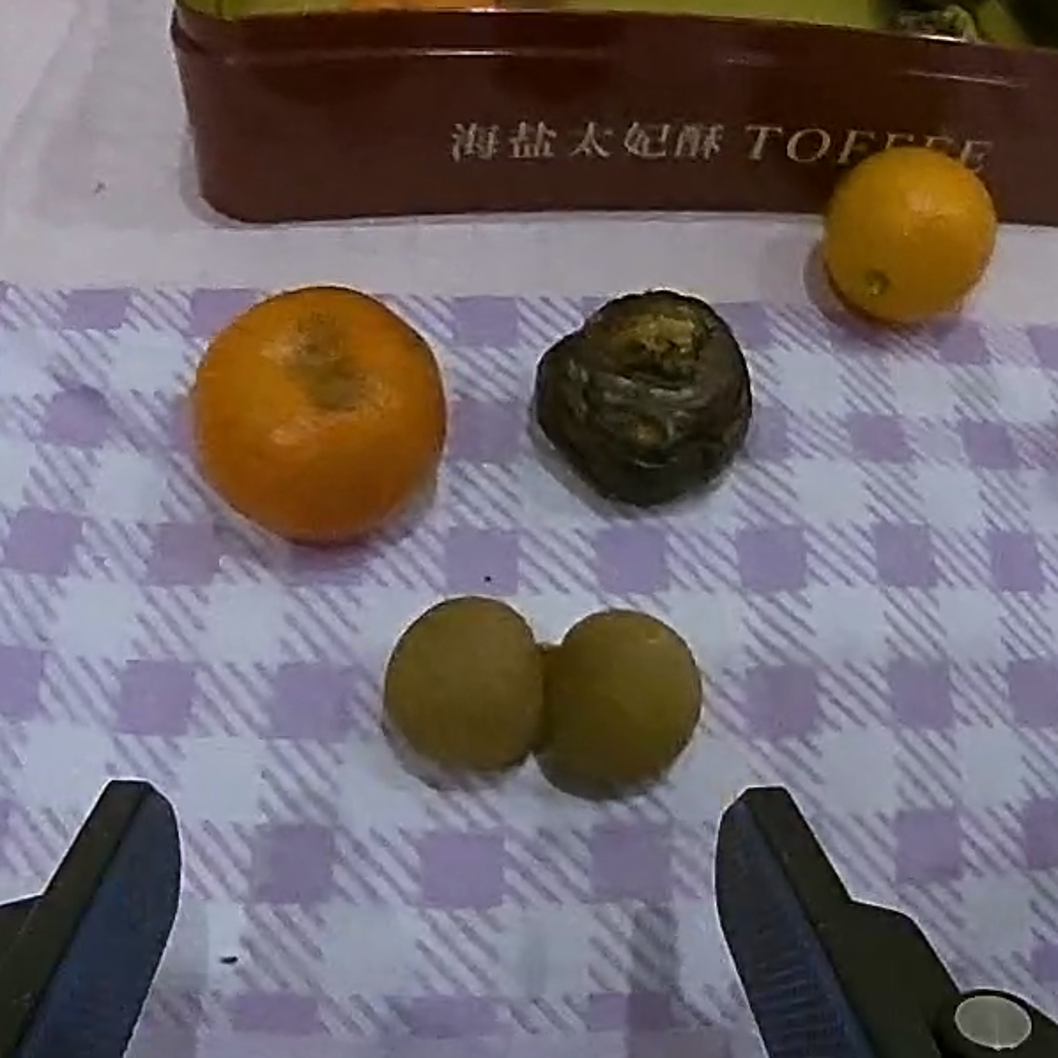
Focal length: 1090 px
> In the camera view, which way is the tangerine from the red toffee tin seen at 669,154: left or right?
left
> Quick check: is the dark wrinkled fruit seen at 643,397 too wide for fingers that open to 26 millimetres? Answer yes or no.
yes
> From this view, does the tangerine appear wider than 80 millimetres? Answer yes or no.
no
> Looking through the camera, how would the tangerine seen at 319,414 have to move, left/right, up/down and forward/back, to end up at the dark wrinkled fruit seen at 643,397?
52 millimetres right, then 5 millimetres up, then 15 millimetres forward
> The red toffee tin seen at 669,154 stays where it is. Does the dark wrinkled fruit seen at 643,397 need to move up or down in the image to get there?
up
